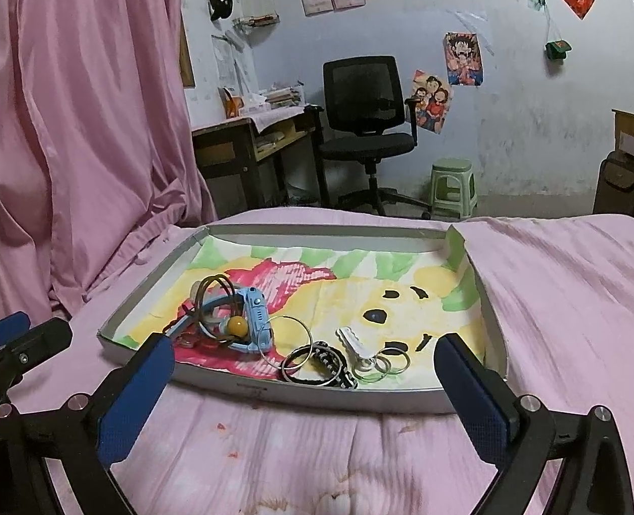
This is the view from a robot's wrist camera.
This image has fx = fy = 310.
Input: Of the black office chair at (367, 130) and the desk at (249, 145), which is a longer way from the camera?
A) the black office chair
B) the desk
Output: A)
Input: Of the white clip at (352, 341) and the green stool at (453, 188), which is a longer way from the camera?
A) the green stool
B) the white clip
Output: A)
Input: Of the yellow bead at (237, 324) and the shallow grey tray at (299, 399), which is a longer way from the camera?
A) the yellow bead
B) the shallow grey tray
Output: A)
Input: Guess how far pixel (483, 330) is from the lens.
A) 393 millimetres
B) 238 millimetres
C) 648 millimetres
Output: B)
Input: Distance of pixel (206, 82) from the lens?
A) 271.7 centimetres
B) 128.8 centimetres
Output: B)
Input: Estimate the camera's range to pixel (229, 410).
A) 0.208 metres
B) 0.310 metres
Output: A)
